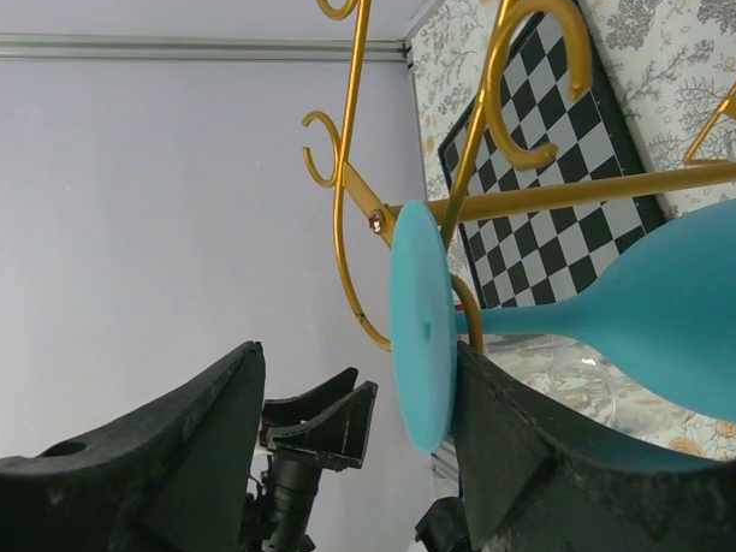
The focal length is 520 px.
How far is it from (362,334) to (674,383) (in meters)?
0.81

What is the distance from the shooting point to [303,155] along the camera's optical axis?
93.6 centimetres

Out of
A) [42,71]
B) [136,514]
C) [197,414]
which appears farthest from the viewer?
[42,71]

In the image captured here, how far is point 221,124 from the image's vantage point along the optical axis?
2.925ft

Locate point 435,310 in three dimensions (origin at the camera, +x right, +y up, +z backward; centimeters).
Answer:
(1.8, -0.9, -13.7)

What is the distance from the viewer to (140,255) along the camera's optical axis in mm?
849

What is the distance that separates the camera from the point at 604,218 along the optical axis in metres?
0.50

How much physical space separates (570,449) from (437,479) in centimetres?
101.0

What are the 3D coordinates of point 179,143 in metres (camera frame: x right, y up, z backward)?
(-0.317, 0.223, -0.870)

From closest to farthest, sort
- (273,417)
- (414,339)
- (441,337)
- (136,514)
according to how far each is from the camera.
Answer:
1. (136,514)
2. (441,337)
3. (414,339)
4. (273,417)

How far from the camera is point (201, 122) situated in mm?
881

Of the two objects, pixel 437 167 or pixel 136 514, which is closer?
pixel 136 514

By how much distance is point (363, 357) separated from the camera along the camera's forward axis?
972mm

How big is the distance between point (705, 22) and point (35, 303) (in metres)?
0.91

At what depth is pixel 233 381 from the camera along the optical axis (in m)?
0.11

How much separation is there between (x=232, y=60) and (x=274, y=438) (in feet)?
2.18

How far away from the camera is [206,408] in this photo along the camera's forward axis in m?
0.09

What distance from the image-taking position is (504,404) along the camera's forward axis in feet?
0.31

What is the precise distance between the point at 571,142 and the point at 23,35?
80.6cm

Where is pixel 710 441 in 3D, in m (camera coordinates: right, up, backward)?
(0.292, -0.142, -0.445)

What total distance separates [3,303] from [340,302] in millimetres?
544

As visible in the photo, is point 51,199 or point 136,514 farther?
point 51,199
